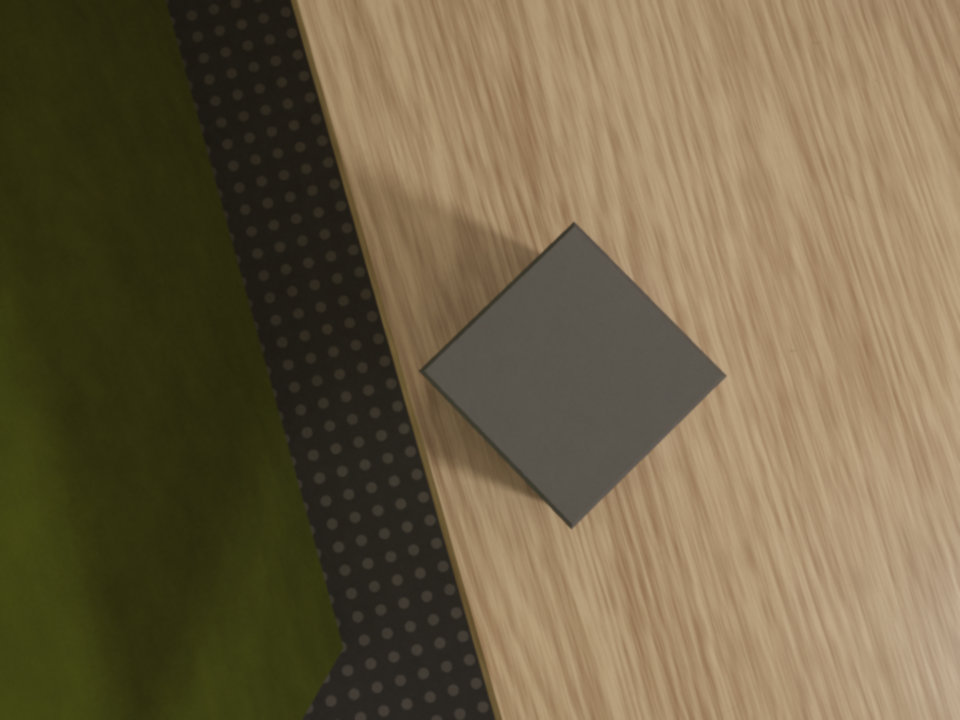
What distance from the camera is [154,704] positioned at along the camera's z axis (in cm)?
46.7

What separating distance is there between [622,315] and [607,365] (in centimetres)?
1.2

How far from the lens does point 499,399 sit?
0.625 feet

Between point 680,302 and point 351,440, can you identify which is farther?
point 351,440

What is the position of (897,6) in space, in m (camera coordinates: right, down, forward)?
(0.127, -0.107, 0.250)

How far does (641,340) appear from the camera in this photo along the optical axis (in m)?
0.192

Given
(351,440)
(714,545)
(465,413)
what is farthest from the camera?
(351,440)

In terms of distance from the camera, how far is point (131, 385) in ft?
1.847

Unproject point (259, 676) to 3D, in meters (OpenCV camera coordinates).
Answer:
(-0.173, 0.249, 0.646)

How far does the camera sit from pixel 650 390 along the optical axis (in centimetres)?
19.1

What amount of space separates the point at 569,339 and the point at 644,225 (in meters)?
0.070

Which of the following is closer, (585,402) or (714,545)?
(585,402)

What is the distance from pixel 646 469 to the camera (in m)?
0.240

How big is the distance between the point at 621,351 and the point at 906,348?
4.18 inches

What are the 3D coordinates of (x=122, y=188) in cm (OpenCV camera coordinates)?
(-28.5, -13.7, 65.6)

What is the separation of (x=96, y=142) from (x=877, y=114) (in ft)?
1.869

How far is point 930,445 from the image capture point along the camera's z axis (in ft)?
0.790

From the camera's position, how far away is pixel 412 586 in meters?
0.945

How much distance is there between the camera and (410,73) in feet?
0.814

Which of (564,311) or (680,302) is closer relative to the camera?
(564,311)

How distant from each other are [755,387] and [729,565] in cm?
5.2

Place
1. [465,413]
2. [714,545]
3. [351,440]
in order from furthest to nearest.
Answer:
[351,440] → [714,545] → [465,413]

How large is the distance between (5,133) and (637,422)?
0.459 meters
